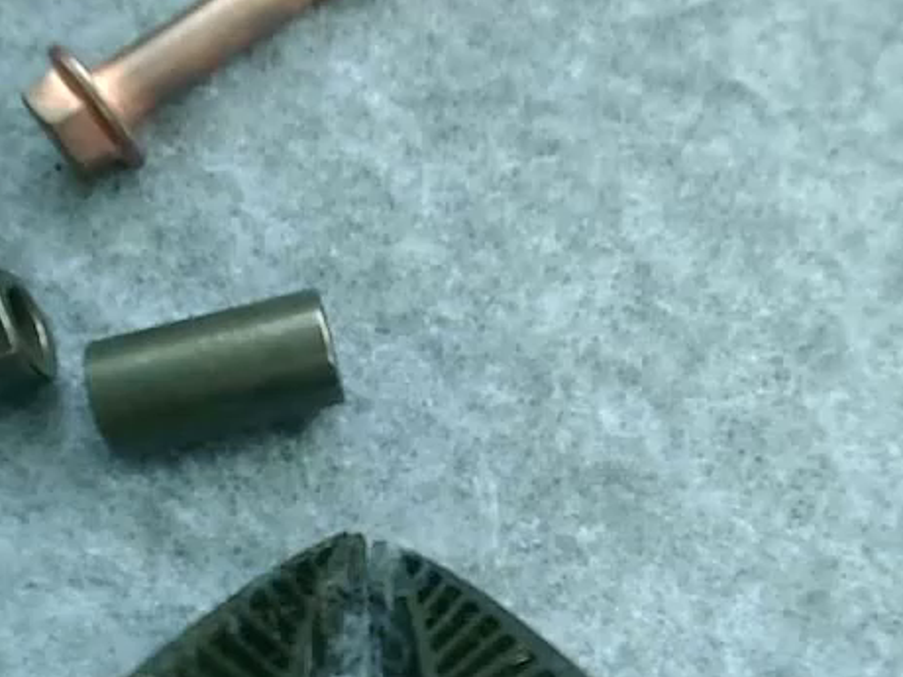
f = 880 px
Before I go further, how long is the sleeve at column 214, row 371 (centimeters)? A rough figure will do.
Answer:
4 centimeters
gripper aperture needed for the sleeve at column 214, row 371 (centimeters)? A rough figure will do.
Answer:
2 centimeters
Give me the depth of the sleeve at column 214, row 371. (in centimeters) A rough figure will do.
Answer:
13 centimeters
